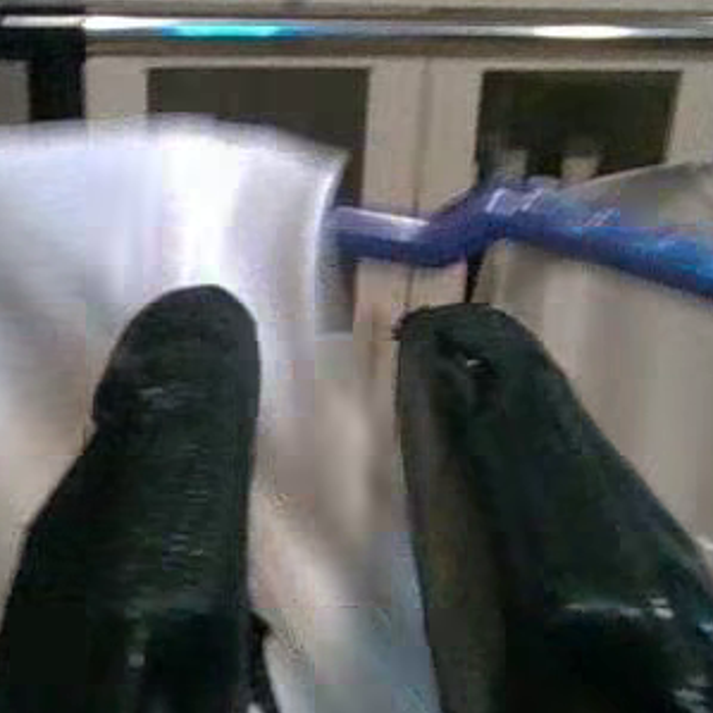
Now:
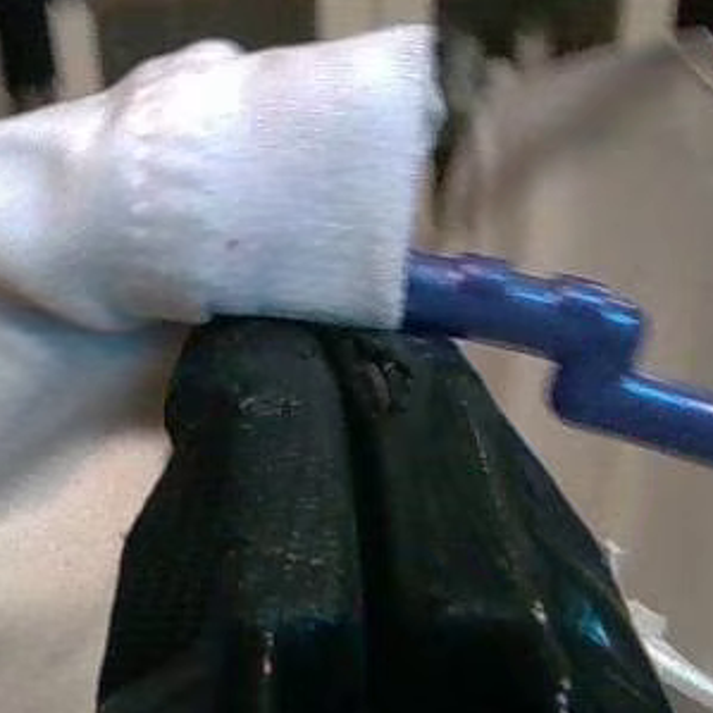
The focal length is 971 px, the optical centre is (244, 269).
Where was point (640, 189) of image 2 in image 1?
[653, 302]
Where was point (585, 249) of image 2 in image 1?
[595, 356]
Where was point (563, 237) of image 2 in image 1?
[574, 342]
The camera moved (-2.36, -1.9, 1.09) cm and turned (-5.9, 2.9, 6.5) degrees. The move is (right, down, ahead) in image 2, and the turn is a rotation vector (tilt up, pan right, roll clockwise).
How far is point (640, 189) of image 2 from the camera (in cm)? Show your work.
Same point in image 1: (653, 302)
Lens distortion: small
With the camera's turn undone = (653, 302) rotated by (5.9, -2.9, -6.5) degrees = (593, 159)
Disparity in x = 593 - 640 = -47 px
Pixels from centre = 593 - 244 = 349 px
Depth = (focal length · move right - pixels from centre · move ahead) / disparity = (971 · (-2.36) - 349 · 1.09) / (-47) = (-2291.56 - 380.41) / (-47) = -2671.97 / (-47) = 56.9 cm
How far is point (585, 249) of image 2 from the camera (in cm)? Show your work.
Same point in image 1: (595, 356)
Lens distortion: small
With the camera's turn undone = (595, 356) rotated by (5.9, -2.9, -6.5) degrees = (542, 219)
Disparity in x = 542 - 585 = -43 px
Pixels from centre = 542 - 244 = 298 px
Depth = (focal length · move right - pixels from centre · move ahead) / disparity = (971 · (-2.36) - 298 · 1.09) / (-43) = (-2291.56 - 324.82) / (-43) = -2616.38 / (-43) = 60.8 cm
